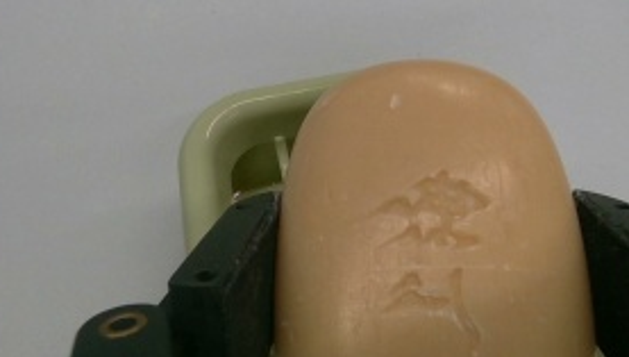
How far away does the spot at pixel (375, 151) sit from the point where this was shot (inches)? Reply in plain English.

Around 3.3 inches.

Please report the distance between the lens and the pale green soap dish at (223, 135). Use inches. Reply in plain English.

Somewhere near 5.1 inches.

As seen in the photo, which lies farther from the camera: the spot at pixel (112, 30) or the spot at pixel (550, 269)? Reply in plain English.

That's the spot at pixel (112, 30).

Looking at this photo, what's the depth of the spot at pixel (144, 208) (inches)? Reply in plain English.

About 6.2 inches from the camera.

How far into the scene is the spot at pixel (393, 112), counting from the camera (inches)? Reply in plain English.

Its depth is about 3.4 inches.

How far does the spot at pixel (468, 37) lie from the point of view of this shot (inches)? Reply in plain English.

Approximately 7.1 inches.

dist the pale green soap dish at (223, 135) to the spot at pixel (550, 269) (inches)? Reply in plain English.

Just about 3.4 inches.

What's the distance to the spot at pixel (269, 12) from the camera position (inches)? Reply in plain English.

7.6 inches or so.

